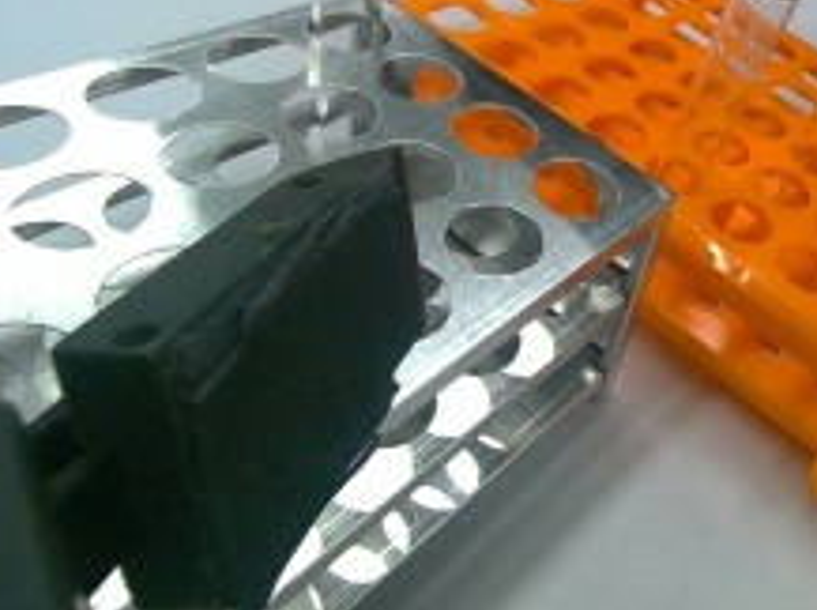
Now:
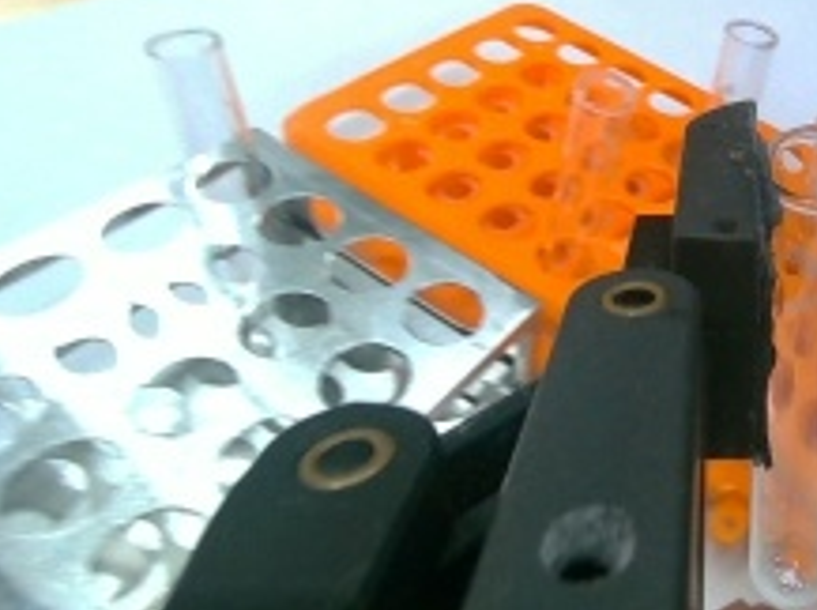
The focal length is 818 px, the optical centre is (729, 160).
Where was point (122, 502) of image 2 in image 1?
hidden
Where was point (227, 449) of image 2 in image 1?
hidden
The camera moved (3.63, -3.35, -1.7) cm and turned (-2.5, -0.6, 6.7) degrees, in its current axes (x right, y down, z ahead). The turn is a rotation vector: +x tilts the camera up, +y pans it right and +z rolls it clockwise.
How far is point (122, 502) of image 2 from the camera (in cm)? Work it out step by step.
In image 1: hidden, so can't triangulate
Estimated depth ≈ 14.5 cm
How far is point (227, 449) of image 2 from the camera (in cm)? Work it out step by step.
In image 1: hidden, so can't triangulate
Estimated depth ≈ 15.6 cm
